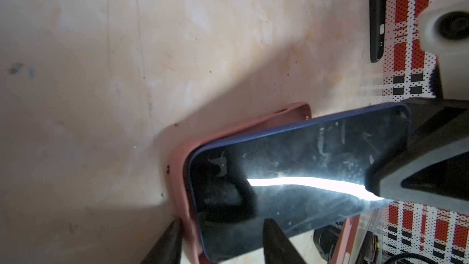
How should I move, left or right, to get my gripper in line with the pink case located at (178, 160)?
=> left
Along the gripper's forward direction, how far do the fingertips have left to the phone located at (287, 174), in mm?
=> Around 21 mm forward.
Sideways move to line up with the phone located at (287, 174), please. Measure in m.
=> Best guess: 0.040 m right.
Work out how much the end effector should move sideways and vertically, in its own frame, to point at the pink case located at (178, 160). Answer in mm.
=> Move the gripper 22 mm left and 34 mm up.
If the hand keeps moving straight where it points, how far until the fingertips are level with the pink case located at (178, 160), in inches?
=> 0.5 in more.
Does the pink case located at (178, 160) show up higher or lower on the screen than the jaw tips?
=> The pink case located at (178, 160) is higher in the picture.
